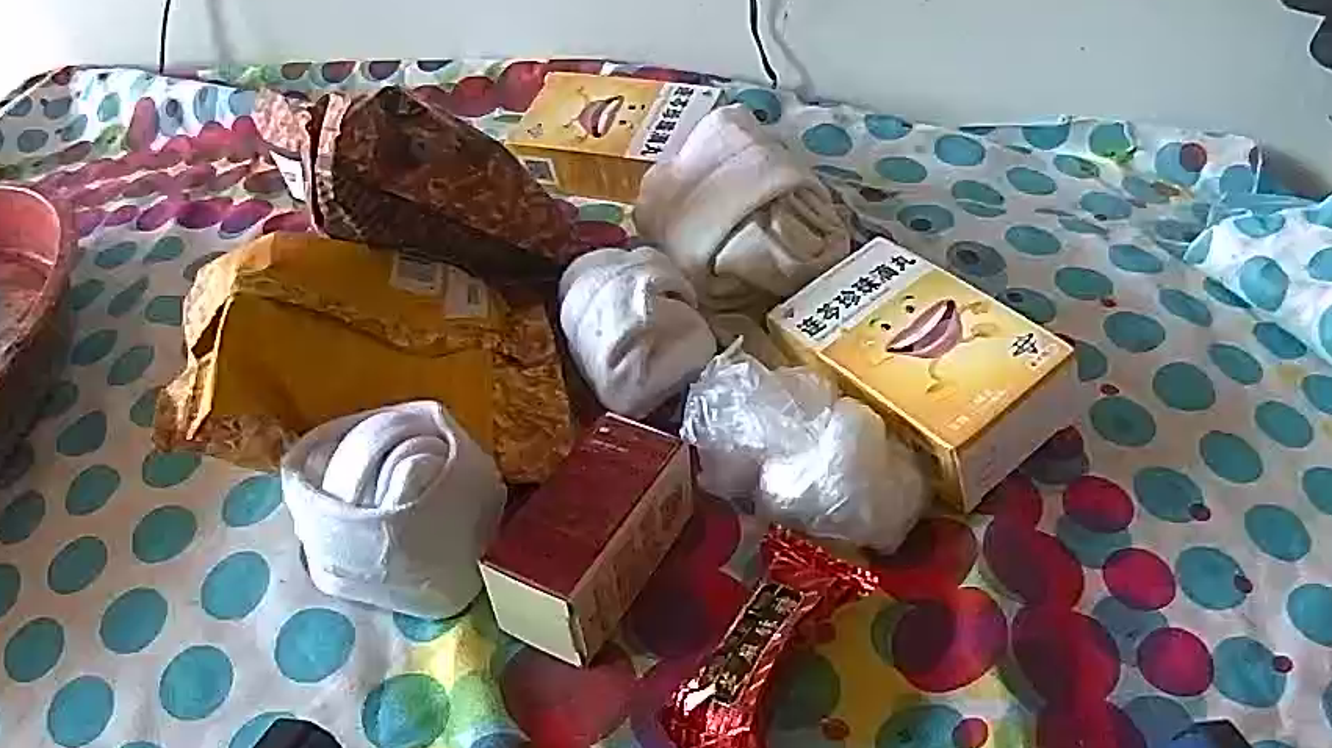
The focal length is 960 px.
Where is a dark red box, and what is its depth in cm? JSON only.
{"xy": [594, 535], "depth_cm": 23.6}
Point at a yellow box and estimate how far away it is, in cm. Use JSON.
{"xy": [932, 359], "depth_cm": 27.3}
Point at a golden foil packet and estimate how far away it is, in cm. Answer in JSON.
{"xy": [359, 345], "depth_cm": 28.6}
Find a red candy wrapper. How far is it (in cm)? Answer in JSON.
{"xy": [766, 651], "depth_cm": 22.4}
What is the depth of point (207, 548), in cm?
26.5
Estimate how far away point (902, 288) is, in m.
0.297
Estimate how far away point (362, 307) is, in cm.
29.4
